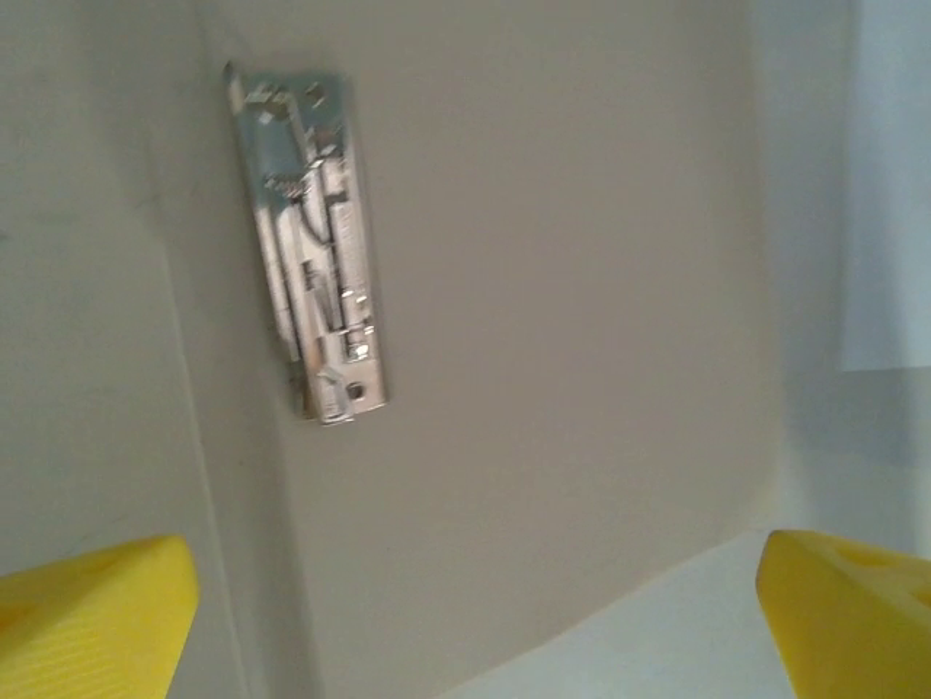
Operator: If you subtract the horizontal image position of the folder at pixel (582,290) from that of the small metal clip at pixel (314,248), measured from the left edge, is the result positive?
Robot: no
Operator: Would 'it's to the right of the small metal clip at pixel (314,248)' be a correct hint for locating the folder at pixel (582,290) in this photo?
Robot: yes
